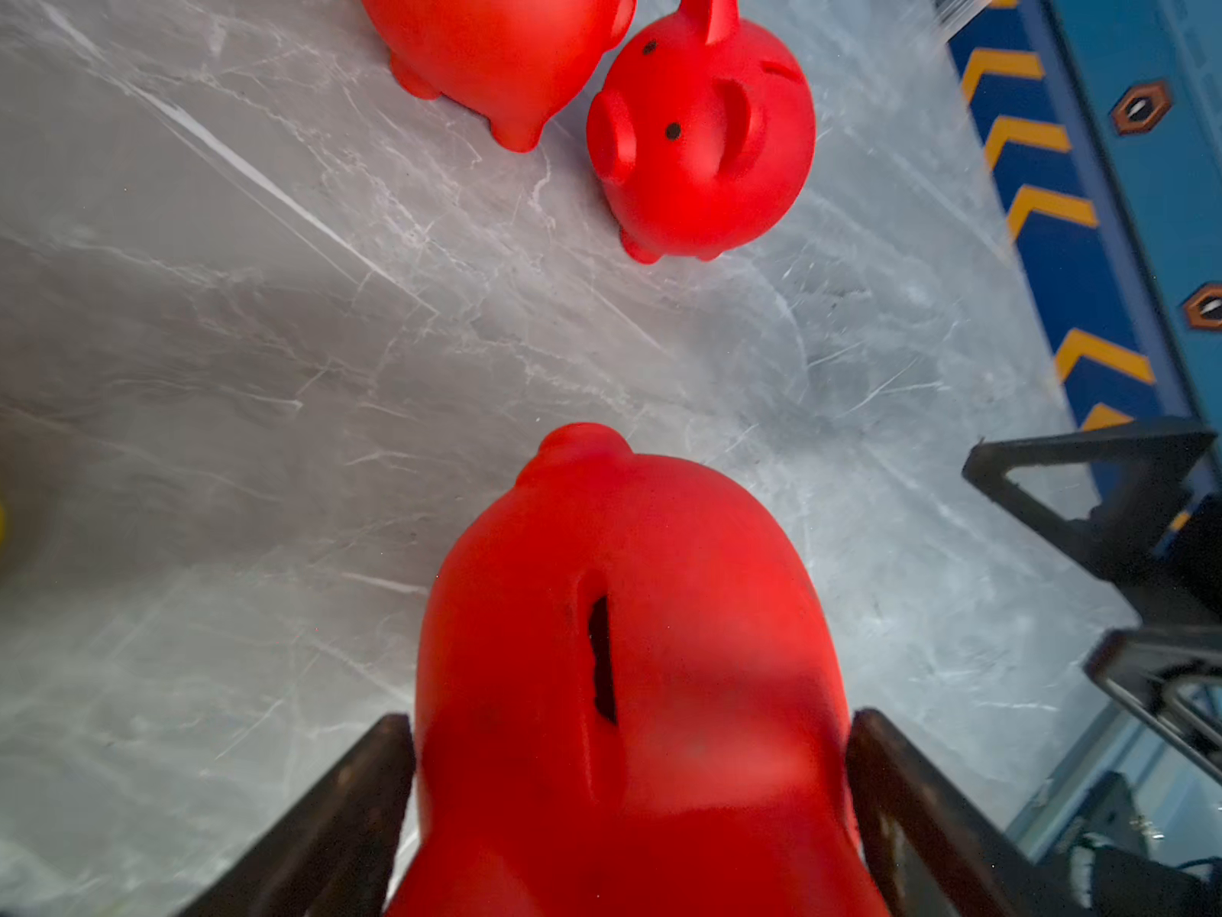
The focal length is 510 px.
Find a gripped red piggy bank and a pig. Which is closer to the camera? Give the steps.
Gripped red piggy bank: pixel (632, 714), depth: about 8.3 cm
Pig: pixel (703, 122), depth: about 22.2 cm
Compare the depths: 8.3 < 22.2
Closer to the camera: gripped red piggy bank
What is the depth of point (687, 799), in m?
0.079
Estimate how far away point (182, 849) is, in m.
0.167
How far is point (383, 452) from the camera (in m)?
0.218
